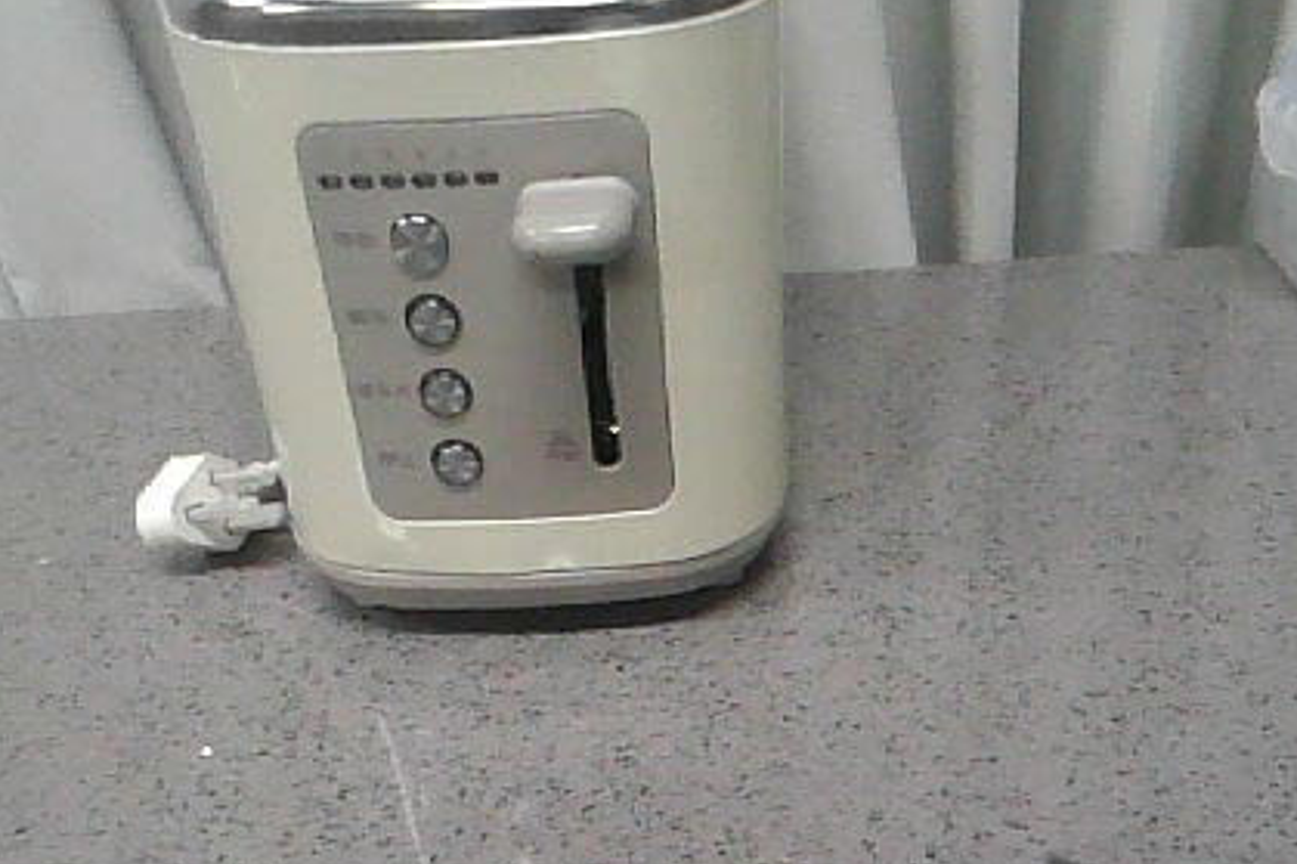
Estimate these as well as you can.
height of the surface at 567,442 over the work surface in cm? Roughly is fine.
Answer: 7 cm
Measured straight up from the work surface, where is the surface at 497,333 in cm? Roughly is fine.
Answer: 10 cm
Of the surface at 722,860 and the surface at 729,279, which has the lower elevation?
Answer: the surface at 722,860
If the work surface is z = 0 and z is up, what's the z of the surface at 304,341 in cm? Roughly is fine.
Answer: 10 cm
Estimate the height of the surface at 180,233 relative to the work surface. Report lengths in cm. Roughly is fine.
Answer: 3 cm
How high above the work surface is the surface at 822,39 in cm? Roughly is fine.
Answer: 9 cm
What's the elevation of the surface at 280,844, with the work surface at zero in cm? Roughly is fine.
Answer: 0 cm
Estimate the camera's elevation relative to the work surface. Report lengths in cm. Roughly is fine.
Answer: 27 cm
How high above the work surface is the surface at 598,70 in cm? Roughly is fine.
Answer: 16 cm
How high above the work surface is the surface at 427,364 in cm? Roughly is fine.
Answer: 9 cm
